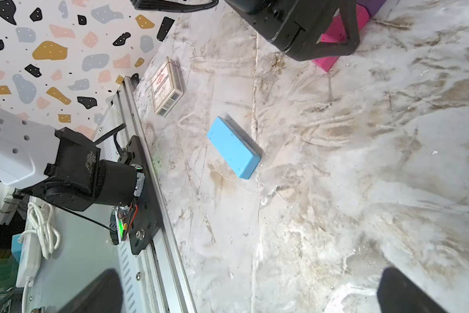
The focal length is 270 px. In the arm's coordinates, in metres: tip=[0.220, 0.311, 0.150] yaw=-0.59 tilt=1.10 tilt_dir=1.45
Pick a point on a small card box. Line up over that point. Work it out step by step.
Small card box: at (167, 92)
Going straight down, the gripper lands at: (379, 278)
Gap right in the picture ≈ -0.277 m
Gap up in the picture ≈ 0.249 m
Picture right, in the arm's axes = (cos(yaw), sin(yaw)) = (cos(-0.59), sin(-0.59)) = (0.831, -0.556)
Picture up, in the arm's axes = (-sin(yaw), cos(yaw)) = (0.556, 0.831)
Move = gap right × picture right + gap up × picture up = -0.277 × (0.831, -0.556) + 0.249 × (0.556, 0.831) = (-0.092, 0.361) m
Target = tip + move = (0.220, 0.311) + (-0.092, 0.361) = (0.128, 0.672) m
Distance to move = √((-0.092)² + 0.361²) = 0.373 m
Lined up to begin with (within 0.02 m)? 0.373 ≥ 0.02, so no
